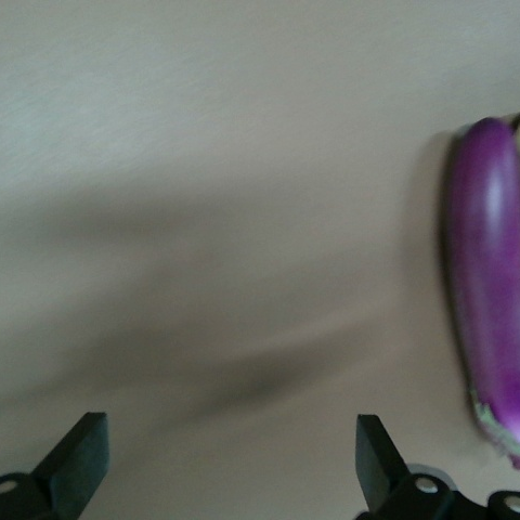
Can you confirm whether the gripper is to the right of the purple eggplant?
no
Is a 100 millimeters forward movement of the gripper going to overshoot the purple eggplant with the fingertips?
yes
